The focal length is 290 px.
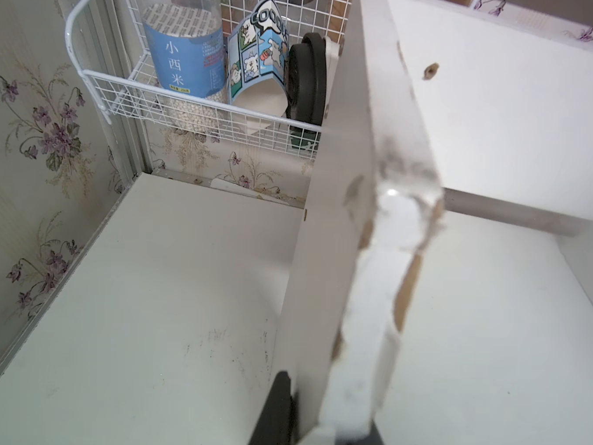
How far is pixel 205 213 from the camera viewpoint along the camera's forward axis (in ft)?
1.628

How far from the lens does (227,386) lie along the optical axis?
34.8 cm

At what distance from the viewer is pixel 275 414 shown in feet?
0.222

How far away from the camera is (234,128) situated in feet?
0.910

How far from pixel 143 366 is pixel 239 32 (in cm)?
34.3

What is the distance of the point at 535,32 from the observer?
0.403 feet

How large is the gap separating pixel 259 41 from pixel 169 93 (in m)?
0.084

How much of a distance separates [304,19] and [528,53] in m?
0.201

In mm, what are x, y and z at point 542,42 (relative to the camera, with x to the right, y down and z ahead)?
(110, -75, 122)

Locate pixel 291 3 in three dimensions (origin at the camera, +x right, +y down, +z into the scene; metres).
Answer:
(-0.004, -0.183, 0.260)

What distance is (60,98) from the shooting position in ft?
1.284

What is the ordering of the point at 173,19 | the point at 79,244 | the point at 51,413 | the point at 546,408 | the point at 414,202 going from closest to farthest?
the point at 414,202 → the point at 546,408 → the point at 173,19 → the point at 51,413 → the point at 79,244

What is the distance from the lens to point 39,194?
0.390m

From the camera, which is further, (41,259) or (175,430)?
(41,259)

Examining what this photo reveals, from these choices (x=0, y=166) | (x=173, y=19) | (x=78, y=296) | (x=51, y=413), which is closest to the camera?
(x=173, y=19)

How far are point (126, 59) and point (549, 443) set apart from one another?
0.566 metres

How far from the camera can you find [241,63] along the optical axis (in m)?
0.245

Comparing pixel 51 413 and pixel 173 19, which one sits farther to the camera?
pixel 51 413

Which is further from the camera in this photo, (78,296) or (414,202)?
(78,296)

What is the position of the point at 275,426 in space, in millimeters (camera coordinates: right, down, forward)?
(-4, 41, 64)

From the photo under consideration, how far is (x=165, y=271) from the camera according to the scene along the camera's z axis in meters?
0.424

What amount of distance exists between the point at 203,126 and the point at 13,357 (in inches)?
12.35

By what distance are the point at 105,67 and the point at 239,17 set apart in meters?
0.255
